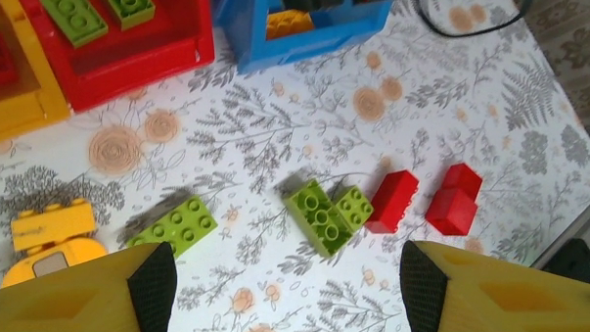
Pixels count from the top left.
To move the red bin @ (151, 61) closer to the middle of the picture, which way would it have to go, right or left?
=> right
If the goal is to get the yellow-orange bin @ (3, 115) nearer the photo's vertical midline, should I tap its left or right side?
=> left
